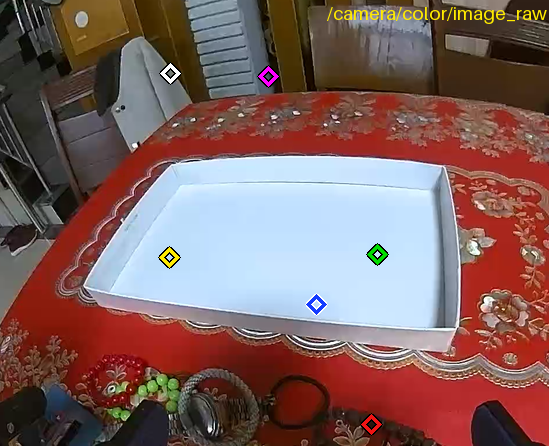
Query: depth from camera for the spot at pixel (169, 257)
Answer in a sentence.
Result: The distance from the camera to the spot at pixel (169, 257) is 371 mm.
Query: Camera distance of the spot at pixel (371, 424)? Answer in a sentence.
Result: The spot at pixel (371, 424) appears at a camera distance of 203 mm.
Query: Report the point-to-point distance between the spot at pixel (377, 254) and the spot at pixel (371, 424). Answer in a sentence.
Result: Going straight from the spot at pixel (377, 254) to the spot at pixel (371, 424) covers 157 mm.
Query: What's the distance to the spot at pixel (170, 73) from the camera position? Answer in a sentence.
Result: From the viewpoint of this photo, the spot at pixel (170, 73) is 949 mm away.
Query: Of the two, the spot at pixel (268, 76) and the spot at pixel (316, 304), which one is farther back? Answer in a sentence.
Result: Depth comparison of the spot at pixel (268, 76) and the spot at pixel (316, 304): the farther is the spot at pixel (268, 76).
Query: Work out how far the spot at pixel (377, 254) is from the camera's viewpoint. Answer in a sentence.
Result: The image puts the spot at pixel (377, 254) at a depth of 317 mm.
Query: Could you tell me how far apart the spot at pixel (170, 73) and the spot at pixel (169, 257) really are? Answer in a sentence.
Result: distance from the spot at pixel (170, 73) to the spot at pixel (169, 257) is roughly 771 mm
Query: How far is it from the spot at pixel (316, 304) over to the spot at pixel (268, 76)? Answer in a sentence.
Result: The real-world distance between the spot at pixel (316, 304) and the spot at pixel (268, 76) is approximately 1168 mm.
